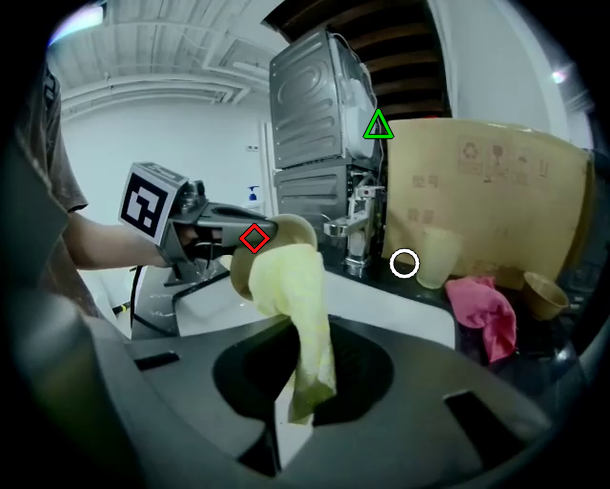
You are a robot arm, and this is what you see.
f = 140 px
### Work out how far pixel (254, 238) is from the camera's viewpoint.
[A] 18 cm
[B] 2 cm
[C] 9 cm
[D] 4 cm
A

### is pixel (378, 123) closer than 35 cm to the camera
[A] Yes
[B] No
B

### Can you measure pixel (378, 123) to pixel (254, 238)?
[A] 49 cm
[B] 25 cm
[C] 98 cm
C

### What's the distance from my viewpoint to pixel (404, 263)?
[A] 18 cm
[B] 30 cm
B

